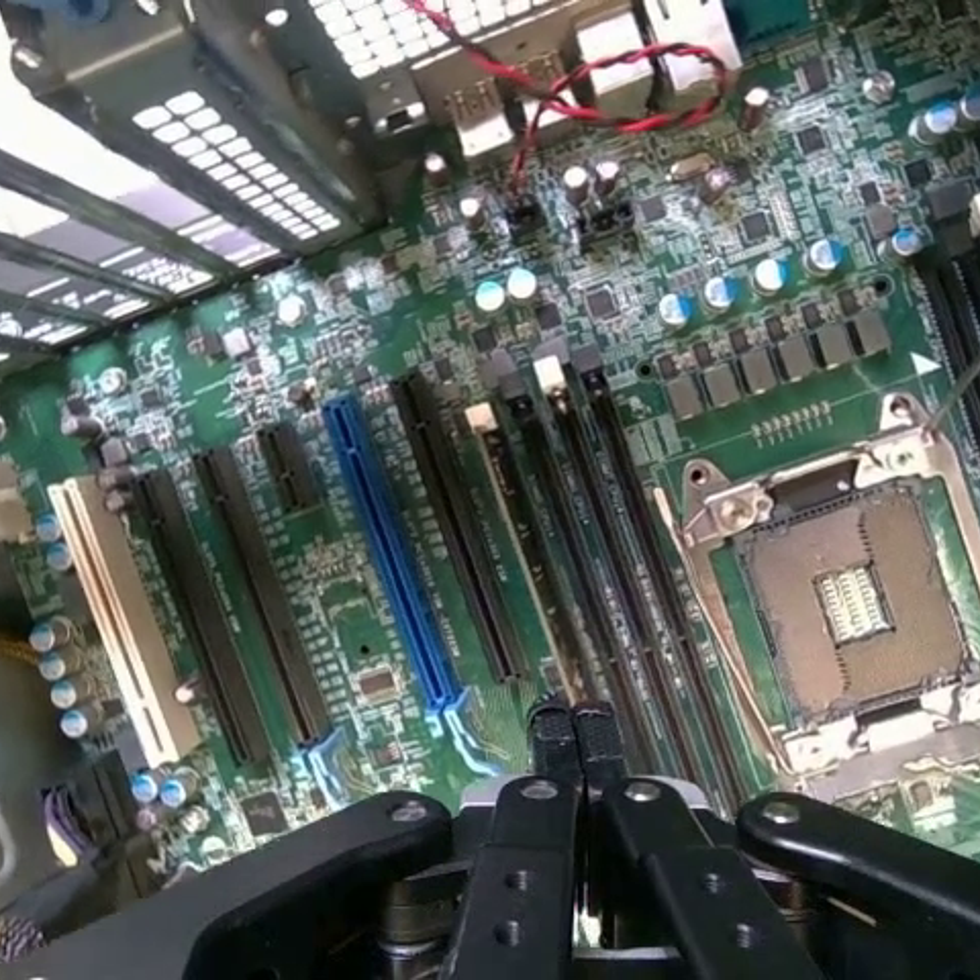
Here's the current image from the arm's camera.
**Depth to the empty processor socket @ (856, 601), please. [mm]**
219 millimetres from the camera.

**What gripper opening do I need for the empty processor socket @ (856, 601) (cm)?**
4.9 centimetres

